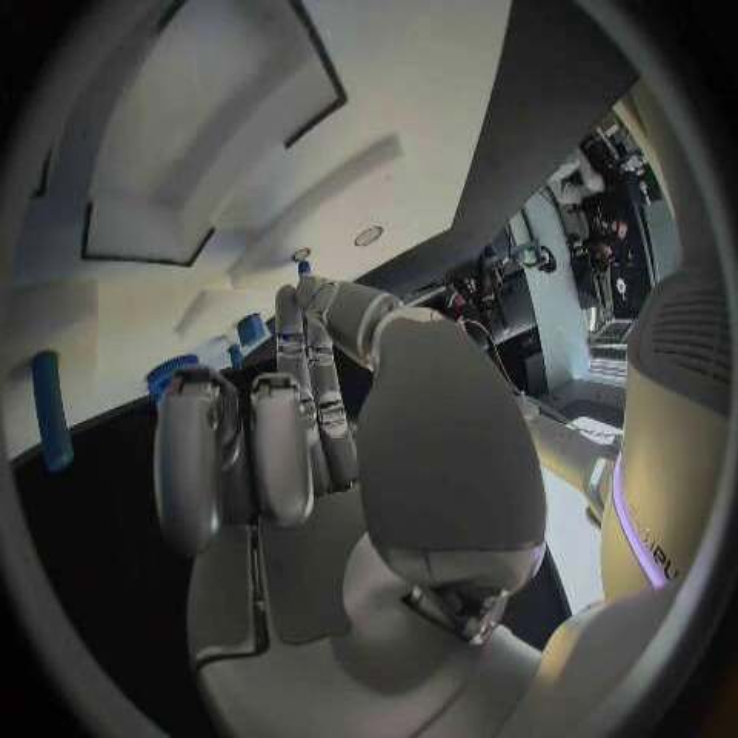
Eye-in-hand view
Q1. Given the spot at <272, 237> and the spot at <219, 297>, return the one closer to the camera. Reply in plain English.
A1. The closer one is the spot at <272, 237>.

Q2. how about the spot at <392, 206>, is it farther than 30 centimetres from the camera
(yes/no)
A2. No.

Q3. In terms of distance to the camera, which is greater: the spot at <237, 312> or the spot at <465, 163>? Reply in plain English.
A3. The spot at <237, 312> sits farther back.

Q4. Say the depth of the spot at <486, 168>. (in cm) Reply in plain English.
A4. Somewhere near 11.3 centimetres.

Q5. Where along the depth axis is the spot at <418, 183>, counting from the camera in cm? Reply in plain English.
A5. Somewhere near 10.9 centimetres.

Q6. Estimate the true distance between the spot at <392, 206> and the spot at <237, 312>. (in cm) Reply in plain English.
A6. Around 13.6 centimetres.

